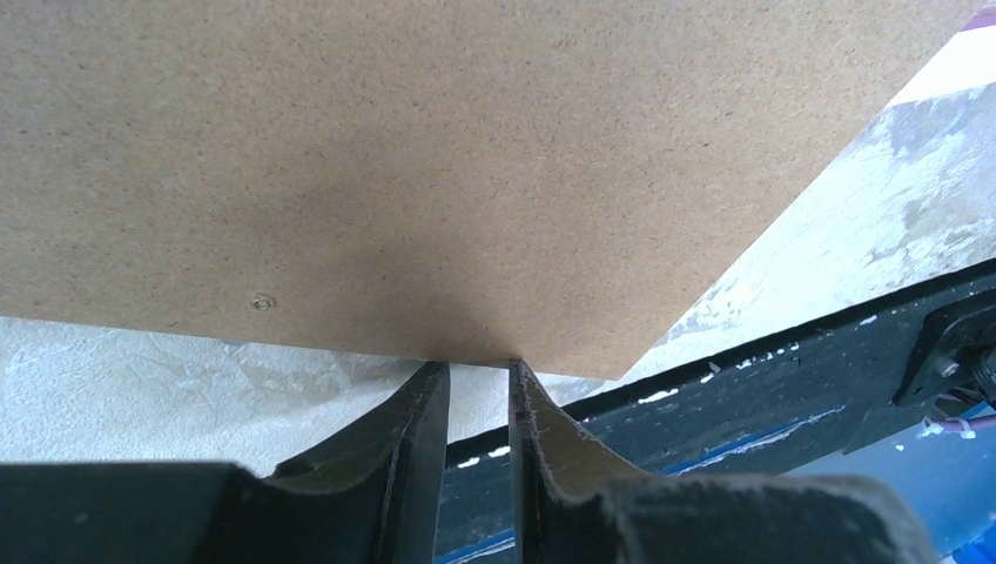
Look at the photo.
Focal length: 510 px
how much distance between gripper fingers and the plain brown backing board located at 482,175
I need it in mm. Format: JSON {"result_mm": 64}
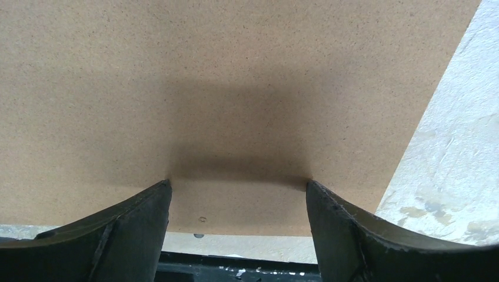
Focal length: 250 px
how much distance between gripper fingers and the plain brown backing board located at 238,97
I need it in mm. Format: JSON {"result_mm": 56}
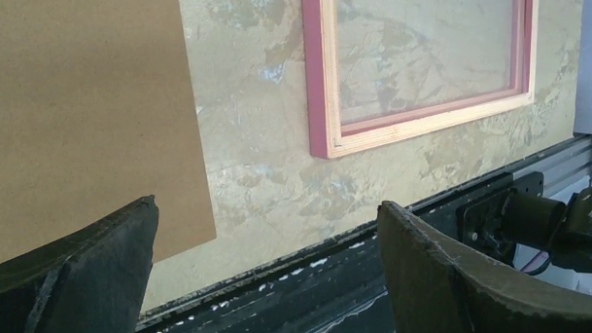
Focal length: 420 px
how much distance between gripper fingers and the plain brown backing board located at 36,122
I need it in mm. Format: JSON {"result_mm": 141}
